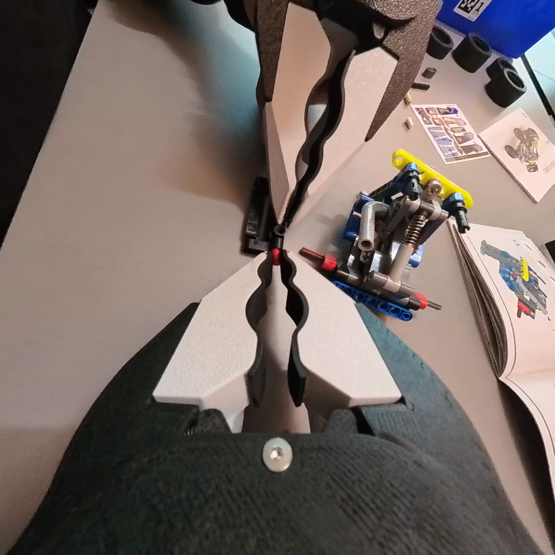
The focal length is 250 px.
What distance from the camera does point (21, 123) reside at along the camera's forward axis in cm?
13.4

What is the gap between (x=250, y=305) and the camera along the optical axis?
96mm

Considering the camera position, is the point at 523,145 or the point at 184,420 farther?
the point at 523,145

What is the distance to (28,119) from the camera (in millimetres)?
138

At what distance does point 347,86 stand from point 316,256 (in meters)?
0.094

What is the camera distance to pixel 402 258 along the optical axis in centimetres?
14.0

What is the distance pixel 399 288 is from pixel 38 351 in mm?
180

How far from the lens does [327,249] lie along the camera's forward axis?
0.601ft

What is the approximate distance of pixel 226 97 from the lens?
20.0 cm

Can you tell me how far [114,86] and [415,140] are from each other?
0.880 ft

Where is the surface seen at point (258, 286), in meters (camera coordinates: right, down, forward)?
(-0.007, 0.003, 0.103)

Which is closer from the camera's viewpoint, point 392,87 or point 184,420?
point 184,420

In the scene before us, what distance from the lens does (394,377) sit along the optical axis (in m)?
0.068

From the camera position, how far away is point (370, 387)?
0.066 metres

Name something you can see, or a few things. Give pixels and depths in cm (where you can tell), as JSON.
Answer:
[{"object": "blue bin", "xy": [498, 7], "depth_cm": 35.8}, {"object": "small red pin", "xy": [276, 255]}, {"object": "open booklet", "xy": [531, 302], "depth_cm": 20.6}]

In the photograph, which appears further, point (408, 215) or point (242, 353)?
point (408, 215)

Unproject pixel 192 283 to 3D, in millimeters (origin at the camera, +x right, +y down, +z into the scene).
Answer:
(-48, 3, 146)

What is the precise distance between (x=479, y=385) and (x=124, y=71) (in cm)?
33.8
